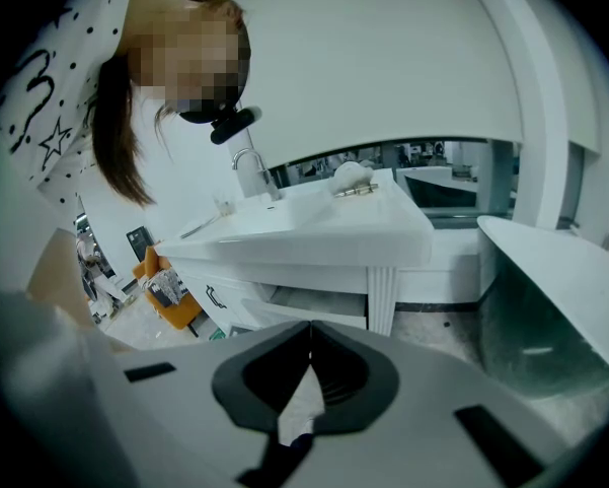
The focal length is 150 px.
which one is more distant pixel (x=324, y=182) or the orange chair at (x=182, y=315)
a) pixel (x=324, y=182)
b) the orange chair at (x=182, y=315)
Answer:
b
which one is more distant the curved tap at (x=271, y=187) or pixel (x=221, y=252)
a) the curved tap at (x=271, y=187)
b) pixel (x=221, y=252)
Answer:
a
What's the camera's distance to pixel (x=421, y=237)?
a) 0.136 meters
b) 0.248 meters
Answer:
a
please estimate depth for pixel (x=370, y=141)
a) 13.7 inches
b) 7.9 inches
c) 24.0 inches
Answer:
c
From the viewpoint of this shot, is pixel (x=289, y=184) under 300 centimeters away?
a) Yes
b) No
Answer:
a
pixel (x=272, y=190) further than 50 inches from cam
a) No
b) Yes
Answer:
a
